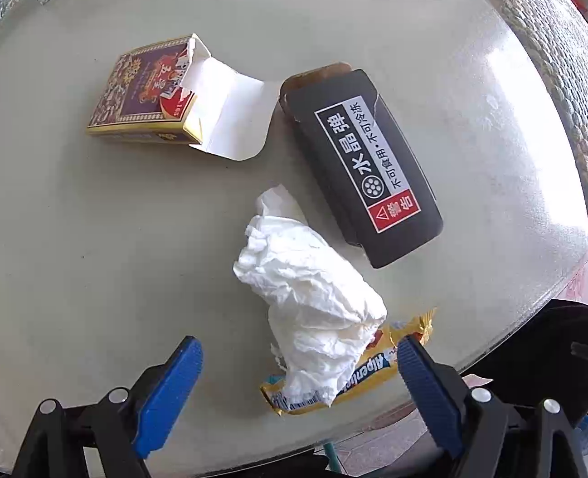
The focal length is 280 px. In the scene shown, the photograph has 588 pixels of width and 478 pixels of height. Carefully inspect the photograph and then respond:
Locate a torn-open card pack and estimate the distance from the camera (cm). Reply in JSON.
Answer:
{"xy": [144, 94], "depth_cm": 11.3}

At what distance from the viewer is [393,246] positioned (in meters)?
0.132

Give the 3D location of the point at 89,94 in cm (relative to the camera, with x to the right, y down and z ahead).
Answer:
(-14.9, -11.1, 14.3)

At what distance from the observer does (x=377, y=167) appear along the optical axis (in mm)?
131

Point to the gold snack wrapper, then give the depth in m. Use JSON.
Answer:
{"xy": [366, 366], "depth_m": 0.131}

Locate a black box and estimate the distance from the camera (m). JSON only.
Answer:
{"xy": [362, 167], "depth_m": 0.130}

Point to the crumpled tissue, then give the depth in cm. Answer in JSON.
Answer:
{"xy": [312, 294], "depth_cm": 11.2}

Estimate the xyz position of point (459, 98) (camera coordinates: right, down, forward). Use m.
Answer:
(0.123, -0.109, 0.164)

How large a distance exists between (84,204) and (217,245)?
0.099 meters

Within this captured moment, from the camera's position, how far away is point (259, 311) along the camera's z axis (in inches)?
6.04

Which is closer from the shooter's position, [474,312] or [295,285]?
[295,285]

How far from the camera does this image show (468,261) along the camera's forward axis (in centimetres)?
16.4

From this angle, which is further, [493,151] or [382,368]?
[493,151]

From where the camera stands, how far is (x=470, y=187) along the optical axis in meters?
0.164

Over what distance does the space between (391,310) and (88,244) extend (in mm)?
198

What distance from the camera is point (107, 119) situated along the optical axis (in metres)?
0.120

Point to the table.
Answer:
(53, 253)

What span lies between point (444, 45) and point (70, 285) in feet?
1.100

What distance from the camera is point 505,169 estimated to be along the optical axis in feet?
0.549

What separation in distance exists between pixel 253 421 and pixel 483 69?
0.333m

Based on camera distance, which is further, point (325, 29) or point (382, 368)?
point (325, 29)

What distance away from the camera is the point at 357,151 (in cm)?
13.0
